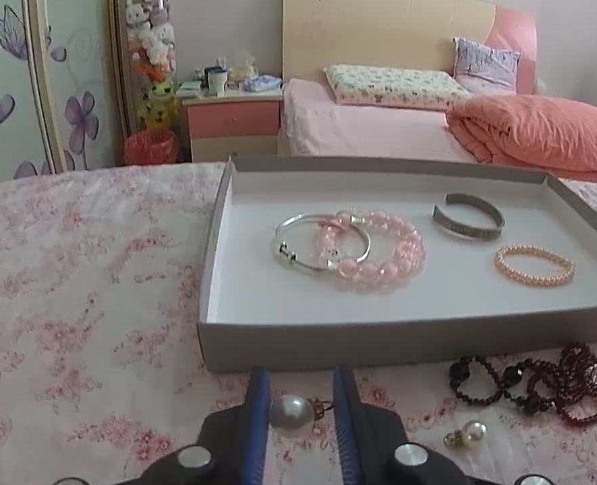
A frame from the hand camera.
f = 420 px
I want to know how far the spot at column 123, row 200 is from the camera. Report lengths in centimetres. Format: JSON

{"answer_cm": 36.1}

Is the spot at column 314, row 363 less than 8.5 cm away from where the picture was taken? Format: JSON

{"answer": false}

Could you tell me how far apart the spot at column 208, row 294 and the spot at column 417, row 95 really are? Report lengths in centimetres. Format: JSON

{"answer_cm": 175.2}

